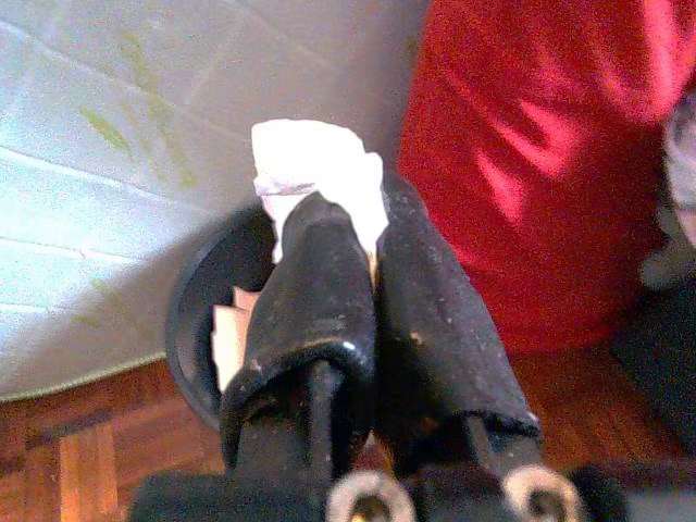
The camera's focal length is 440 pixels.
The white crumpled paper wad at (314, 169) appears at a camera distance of 8.4 centimeters.
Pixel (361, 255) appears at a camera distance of 6.4 centimeters.
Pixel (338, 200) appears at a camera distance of 7.8 centimeters.
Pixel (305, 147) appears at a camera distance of 8.4 centimeters.
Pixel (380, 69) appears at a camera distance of 40.9 centimeters.
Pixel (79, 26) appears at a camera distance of 29.6 centimeters.
